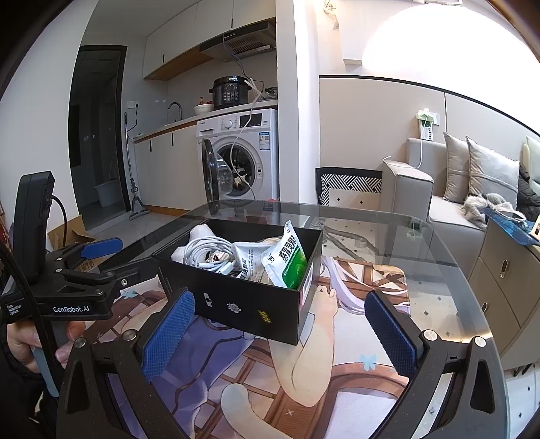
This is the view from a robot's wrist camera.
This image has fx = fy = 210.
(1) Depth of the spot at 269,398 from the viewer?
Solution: 133 millimetres
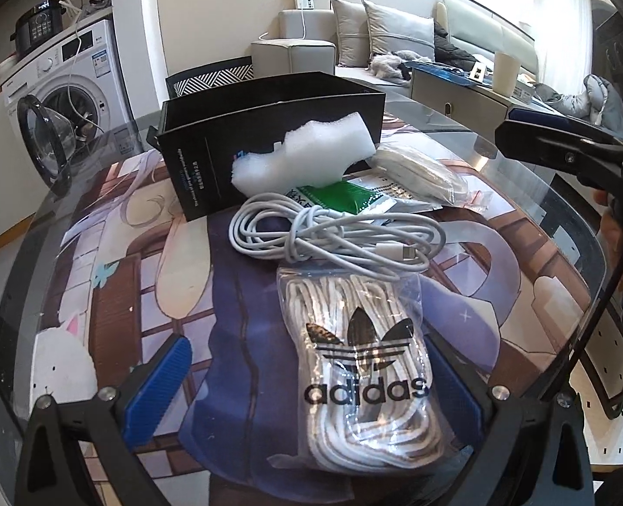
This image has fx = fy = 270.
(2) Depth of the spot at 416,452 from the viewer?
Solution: 68 millimetres
